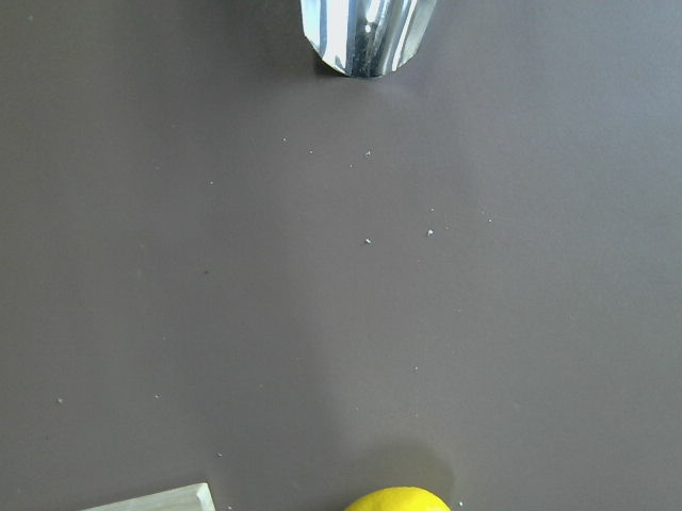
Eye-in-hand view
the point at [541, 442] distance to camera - 31.9 cm
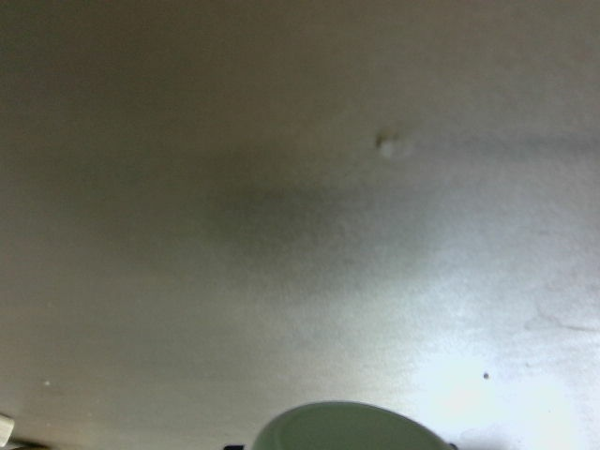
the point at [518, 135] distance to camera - 7.6 cm
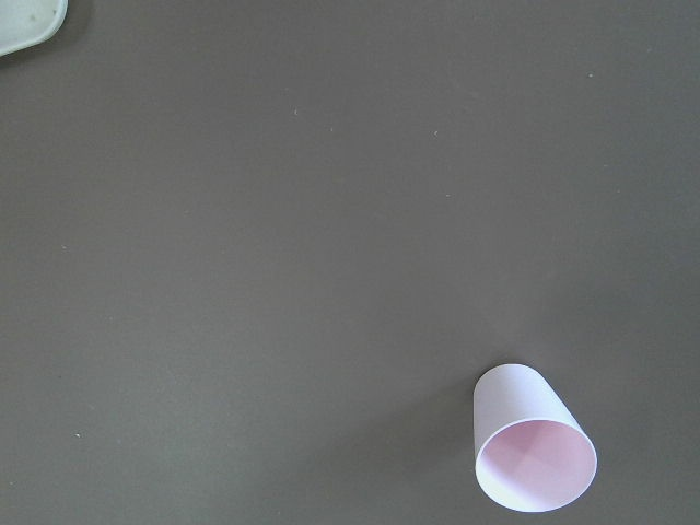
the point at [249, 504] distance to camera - 46.9 cm
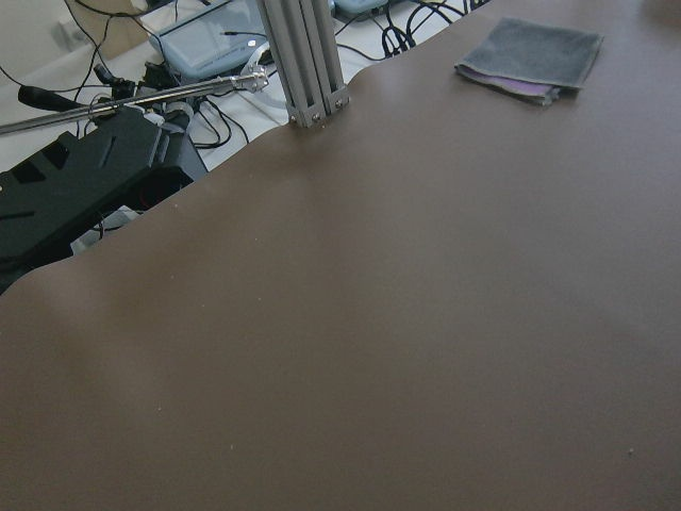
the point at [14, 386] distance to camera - 41.5 cm
